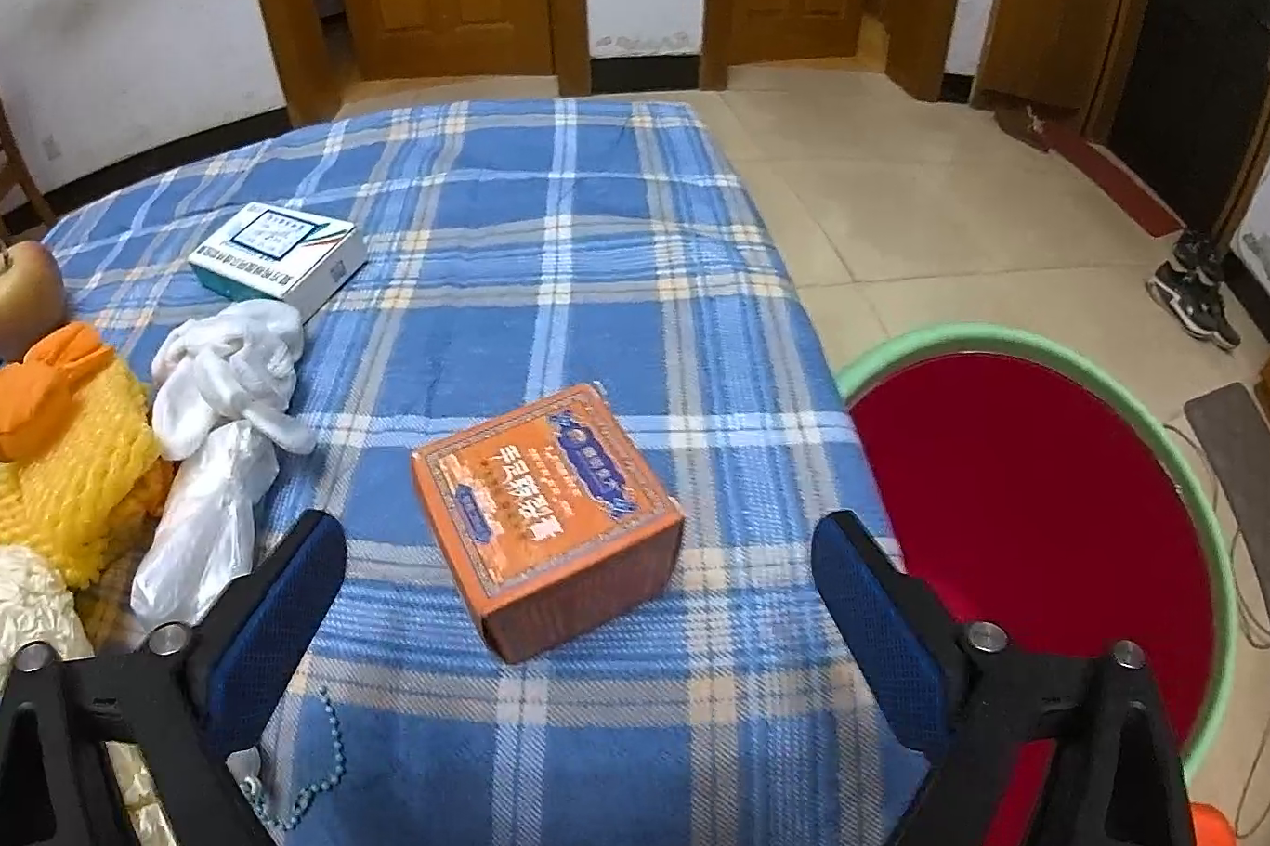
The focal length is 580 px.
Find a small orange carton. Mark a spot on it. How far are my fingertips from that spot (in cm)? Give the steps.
Where the fingertips would meet: pixel (588, 510), depth ≈ 12.9 cm
Small orange carton: pixel (557, 531), depth ≈ 11.2 cm
Ahead = object depth − fingertip depth = 11.2 − 12.9 = -1.7 cm
Right of the fingertips ≈ -0.6 cm
Down from the fingertips ≈ 0.0 cm
Total distance = √(ahead² + right² + down²) = √((-1.7)² + (-0.6)² + 0.0²) = 1.8 cm
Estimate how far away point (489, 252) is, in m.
0.247
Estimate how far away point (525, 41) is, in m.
1.744
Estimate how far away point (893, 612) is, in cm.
7.3
